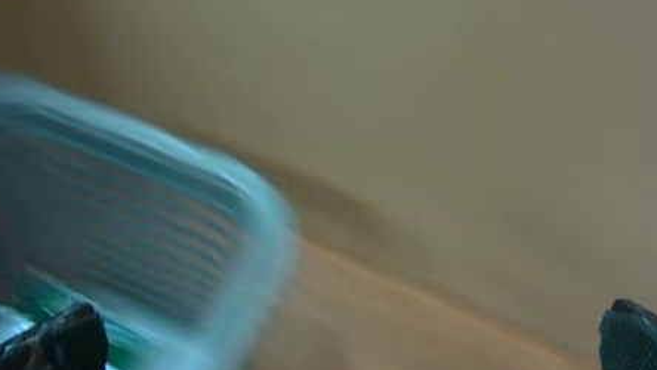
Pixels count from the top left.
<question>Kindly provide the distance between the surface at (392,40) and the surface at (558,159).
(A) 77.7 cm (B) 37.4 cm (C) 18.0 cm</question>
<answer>C</answer>
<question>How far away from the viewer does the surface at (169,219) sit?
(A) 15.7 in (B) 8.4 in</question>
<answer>A</answer>
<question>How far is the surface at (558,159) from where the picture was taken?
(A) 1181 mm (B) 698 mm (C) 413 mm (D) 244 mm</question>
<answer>C</answer>
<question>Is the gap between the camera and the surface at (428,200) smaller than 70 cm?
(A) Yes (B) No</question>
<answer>A</answer>
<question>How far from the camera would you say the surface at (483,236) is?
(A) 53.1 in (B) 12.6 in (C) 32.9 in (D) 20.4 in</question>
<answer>D</answer>
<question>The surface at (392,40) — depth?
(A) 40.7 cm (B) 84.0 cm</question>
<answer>A</answer>
